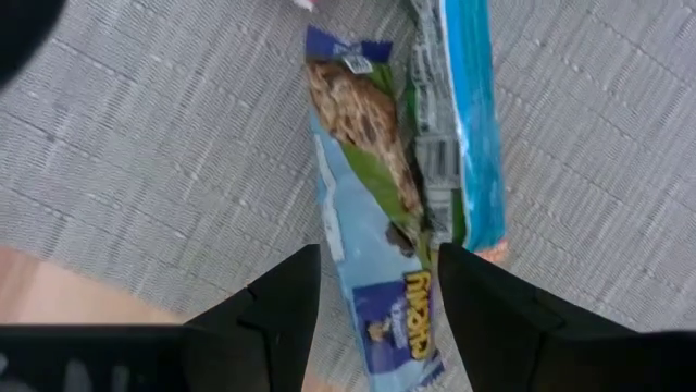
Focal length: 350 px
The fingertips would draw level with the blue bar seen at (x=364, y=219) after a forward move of 0.02m.
